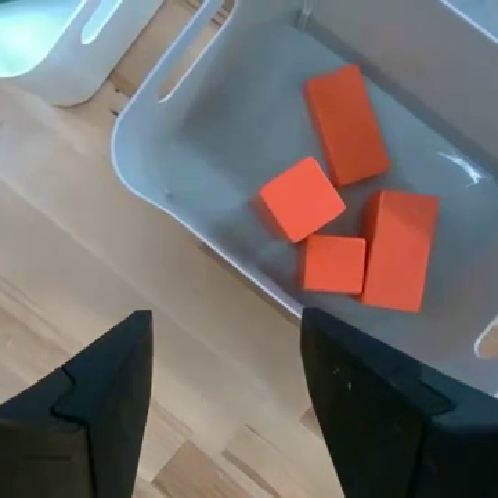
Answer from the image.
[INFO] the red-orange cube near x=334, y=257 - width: 31 mm.
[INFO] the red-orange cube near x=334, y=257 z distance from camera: 231 mm.
